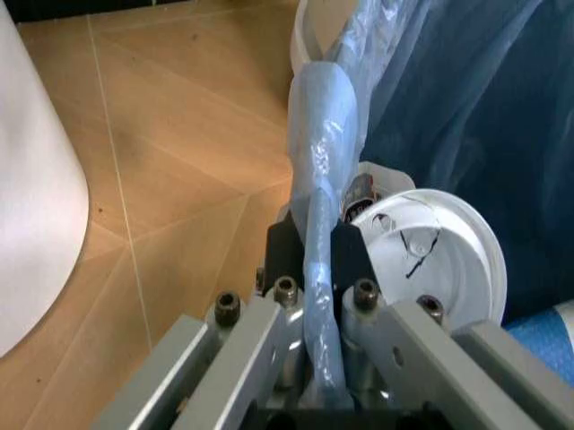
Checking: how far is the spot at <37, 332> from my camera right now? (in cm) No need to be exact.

41 cm

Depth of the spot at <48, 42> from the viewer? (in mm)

592 mm

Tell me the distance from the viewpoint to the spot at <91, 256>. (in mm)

455 mm

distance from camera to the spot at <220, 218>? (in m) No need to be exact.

0.52 m

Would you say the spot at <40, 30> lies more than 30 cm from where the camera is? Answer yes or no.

yes

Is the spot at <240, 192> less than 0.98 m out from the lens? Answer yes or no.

yes

